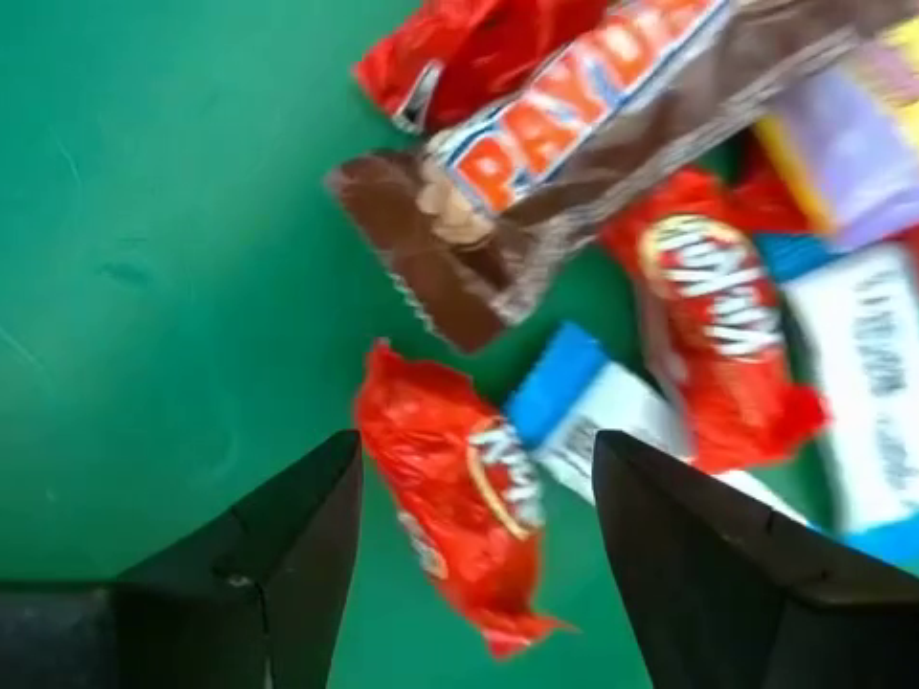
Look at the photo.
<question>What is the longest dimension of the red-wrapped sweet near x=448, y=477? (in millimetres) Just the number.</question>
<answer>77</answer>
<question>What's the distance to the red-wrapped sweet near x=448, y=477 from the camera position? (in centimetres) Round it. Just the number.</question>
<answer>14</answer>
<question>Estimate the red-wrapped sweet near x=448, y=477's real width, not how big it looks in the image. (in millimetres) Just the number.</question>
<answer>31</answer>
